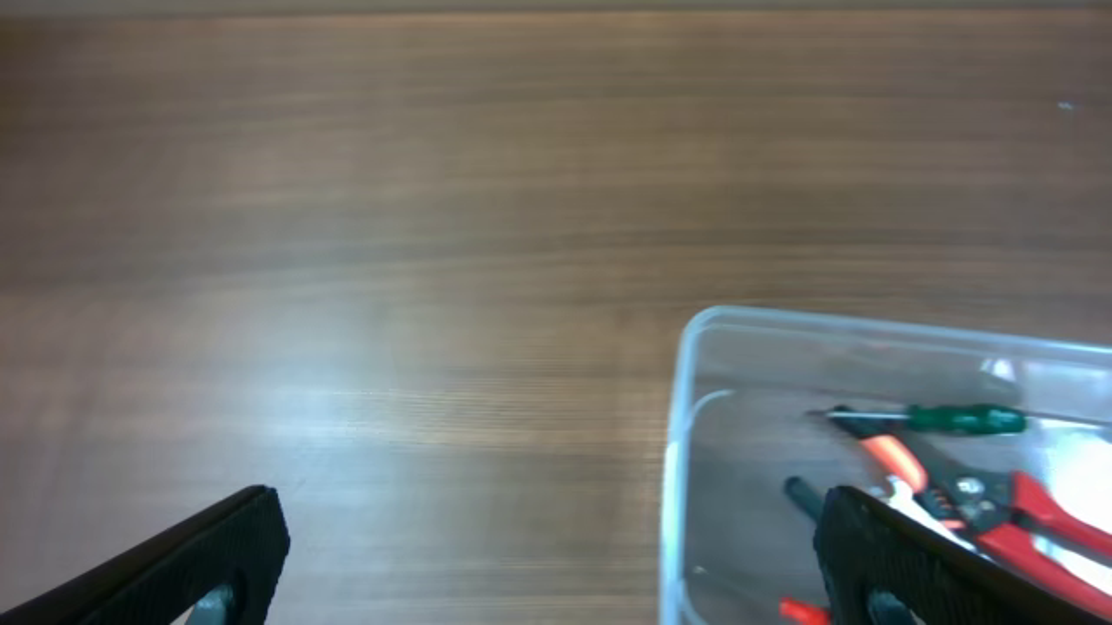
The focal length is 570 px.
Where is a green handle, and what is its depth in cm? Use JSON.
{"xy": [966, 419], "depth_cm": 34.2}
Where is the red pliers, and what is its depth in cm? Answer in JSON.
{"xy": [991, 504], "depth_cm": 32.7}
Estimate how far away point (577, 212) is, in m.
0.42
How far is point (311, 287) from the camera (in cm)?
40.9
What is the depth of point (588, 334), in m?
0.39
